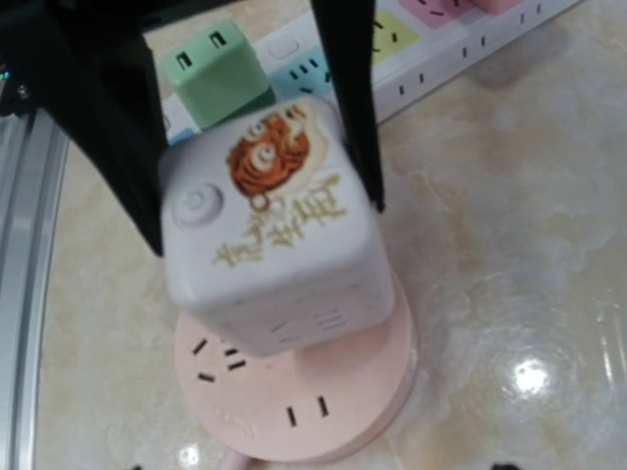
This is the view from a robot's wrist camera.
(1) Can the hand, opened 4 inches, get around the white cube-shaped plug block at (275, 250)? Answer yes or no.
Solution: Yes.
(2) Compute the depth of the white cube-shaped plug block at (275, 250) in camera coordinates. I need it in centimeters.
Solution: 12.1 centimeters.
